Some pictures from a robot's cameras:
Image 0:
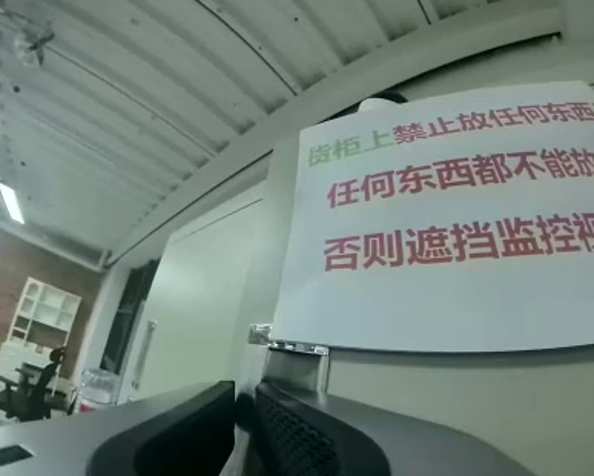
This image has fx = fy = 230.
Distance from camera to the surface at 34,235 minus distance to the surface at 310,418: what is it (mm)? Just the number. 2428
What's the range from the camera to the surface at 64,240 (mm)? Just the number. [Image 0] 2917
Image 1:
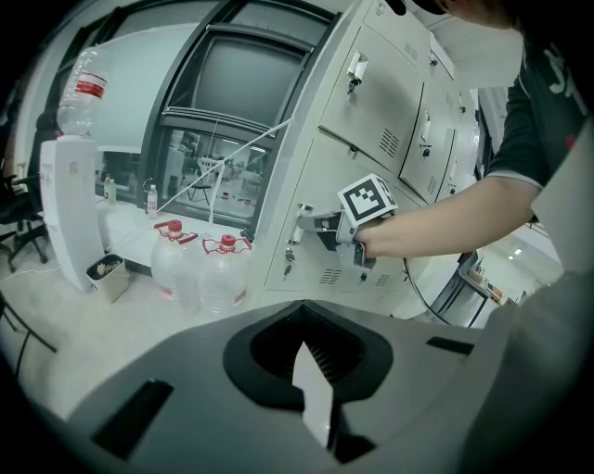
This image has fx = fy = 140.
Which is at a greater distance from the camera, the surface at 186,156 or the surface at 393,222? surface at 186,156
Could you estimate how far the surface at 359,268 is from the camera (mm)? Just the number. 246
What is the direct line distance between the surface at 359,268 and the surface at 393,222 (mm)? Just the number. 101
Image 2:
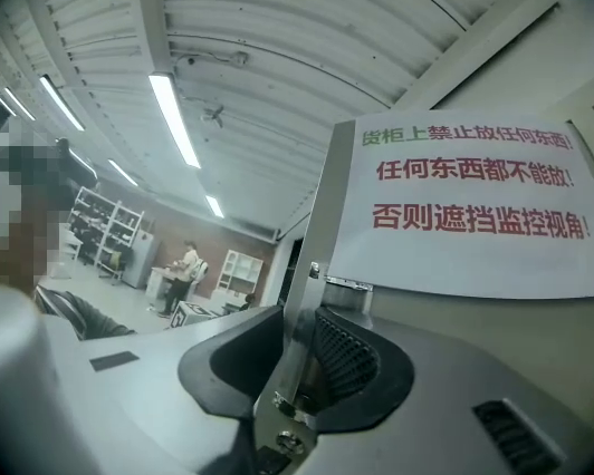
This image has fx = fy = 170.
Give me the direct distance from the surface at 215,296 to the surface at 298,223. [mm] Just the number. 2958
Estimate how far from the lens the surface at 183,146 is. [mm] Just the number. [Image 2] 1384
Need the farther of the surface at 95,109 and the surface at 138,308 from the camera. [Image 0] surface at 138,308
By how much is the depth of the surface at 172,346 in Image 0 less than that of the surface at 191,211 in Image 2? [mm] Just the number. 4283
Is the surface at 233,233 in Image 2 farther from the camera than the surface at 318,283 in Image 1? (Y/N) Y
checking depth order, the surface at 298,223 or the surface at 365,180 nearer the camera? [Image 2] surface at 365,180
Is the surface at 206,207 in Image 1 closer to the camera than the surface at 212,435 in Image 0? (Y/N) N
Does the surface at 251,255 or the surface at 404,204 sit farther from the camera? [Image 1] surface at 251,255
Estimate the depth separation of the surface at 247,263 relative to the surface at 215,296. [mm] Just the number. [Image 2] 646
